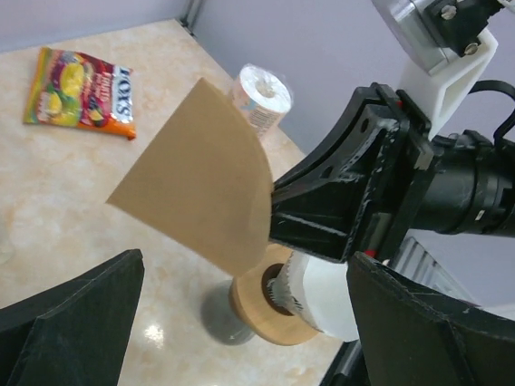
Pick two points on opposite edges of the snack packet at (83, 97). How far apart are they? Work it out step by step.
True size ≈ 11.1 cm
Edge pixels: (79, 128), (89, 55)
Apparent size = √((89 - 79)² + (128 - 55)²) = 74 px
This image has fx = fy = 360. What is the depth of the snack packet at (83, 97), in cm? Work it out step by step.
Depth = focal length × true size / apparent size = 360 × 11.1 / 74 = 54.0 cm
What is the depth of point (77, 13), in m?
0.610
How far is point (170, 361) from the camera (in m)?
0.444
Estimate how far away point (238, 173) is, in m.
0.193
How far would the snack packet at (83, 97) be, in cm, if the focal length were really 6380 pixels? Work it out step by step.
Depth = focal length × true size / apparent size = 6380 × 11.1 / 74 = 957.0 cm
